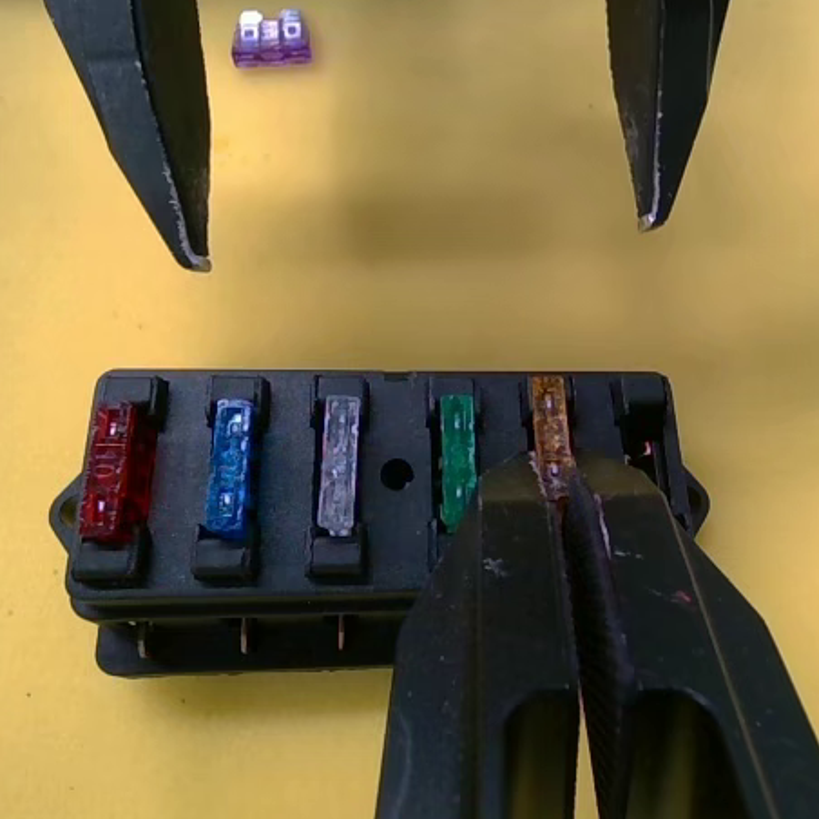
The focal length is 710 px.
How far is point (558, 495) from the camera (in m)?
0.088
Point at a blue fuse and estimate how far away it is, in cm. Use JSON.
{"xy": [232, 432], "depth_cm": 9.9}
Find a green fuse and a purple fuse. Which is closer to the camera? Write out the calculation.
Green fuse: pixel (459, 437), depth ≈ 10.3 cm
Purple fuse: pixel (265, 42), depth ≈ 16.3 cm
Comparison: 10.3 < 16.3
Closer to the camera: green fuse
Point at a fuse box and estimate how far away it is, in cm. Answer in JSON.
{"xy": [254, 522], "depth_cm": 9.8}
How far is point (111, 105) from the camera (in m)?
0.098
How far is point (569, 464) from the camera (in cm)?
9.3
